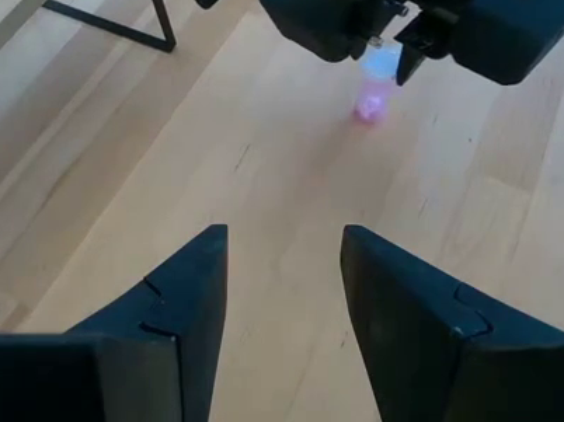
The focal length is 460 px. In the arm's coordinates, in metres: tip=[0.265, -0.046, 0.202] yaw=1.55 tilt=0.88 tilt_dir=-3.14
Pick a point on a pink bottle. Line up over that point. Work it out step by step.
Pink bottle: at (368, 101)
Going straight down, the gripper lands at: (269, 369)
Gap right in the picture ≈ 0.089 m
Gap up in the picture ≈ 0.206 m
Picture right, in the arm's axes = (cos(yaw), sin(yaw)) = (cos(1.55), sin(1.55)) = (0.021, 1.000)
Picture up, in the arm's axes = (-sin(yaw), cos(yaw)) = (-1.000, 0.021)
Move = gap right × picture right + gap up × picture up = 0.089 × (0.021, 1.000) + 0.206 × (-1.000, 0.021) = (-0.204, 0.093) m
New position = tip + move = (0.265, -0.046) + (-0.204, 0.093) = (0.061, 0.047) m
Length of the move = √((-0.204)² + 0.093²) = 0.224 m
Lined up already (within 0.02 m)? 0.224 ≥ 0.02, so no
